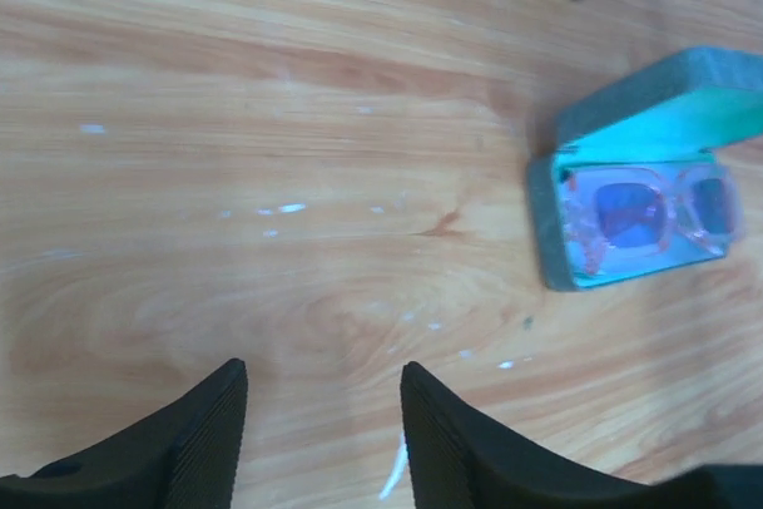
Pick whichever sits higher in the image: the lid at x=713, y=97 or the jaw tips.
the lid at x=713, y=97
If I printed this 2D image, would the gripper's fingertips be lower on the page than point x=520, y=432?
no
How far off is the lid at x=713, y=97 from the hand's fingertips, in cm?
19.5 cm
